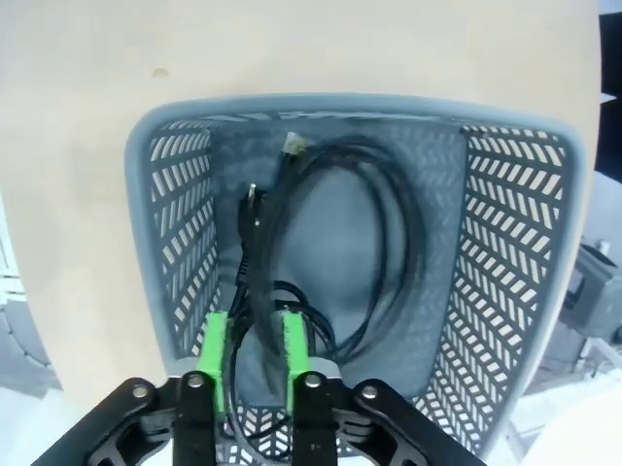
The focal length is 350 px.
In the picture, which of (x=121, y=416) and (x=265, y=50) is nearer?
(x=121, y=416)

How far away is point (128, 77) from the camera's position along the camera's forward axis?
22.3 centimetres

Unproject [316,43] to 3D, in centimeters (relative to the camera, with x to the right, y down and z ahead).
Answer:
(0.4, -14.3, 22.9)

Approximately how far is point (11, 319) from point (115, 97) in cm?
173.2

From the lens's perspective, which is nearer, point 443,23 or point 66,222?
point 443,23

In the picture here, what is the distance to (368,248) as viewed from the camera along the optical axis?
286 millimetres

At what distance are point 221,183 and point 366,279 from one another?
0.142m

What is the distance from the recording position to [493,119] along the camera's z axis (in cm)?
13.6

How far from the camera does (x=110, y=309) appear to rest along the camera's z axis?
0.950 ft

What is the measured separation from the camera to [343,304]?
0.303 metres

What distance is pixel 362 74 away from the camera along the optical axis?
0.240 meters

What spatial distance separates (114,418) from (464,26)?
0.319 m

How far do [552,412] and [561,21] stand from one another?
2003 mm

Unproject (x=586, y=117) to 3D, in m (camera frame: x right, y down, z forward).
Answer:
(0.271, -0.122, 0.258)

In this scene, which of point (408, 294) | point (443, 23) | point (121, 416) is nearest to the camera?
point (121, 416)

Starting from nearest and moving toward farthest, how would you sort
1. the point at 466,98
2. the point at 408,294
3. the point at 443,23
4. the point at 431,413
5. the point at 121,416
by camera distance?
1. the point at 121,416
2. the point at 443,23
3. the point at 466,98
4. the point at 408,294
5. the point at 431,413

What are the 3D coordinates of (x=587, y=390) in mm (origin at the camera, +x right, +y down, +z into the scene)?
(1666, 899, 1528)

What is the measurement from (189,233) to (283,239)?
0.086m

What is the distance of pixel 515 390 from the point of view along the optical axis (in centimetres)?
20.1

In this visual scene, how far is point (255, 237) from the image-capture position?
0.787ft

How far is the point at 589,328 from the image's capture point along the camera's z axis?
100.0 centimetres

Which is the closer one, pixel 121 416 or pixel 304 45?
pixel 121 416

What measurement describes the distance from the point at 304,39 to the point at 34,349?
6.137ft
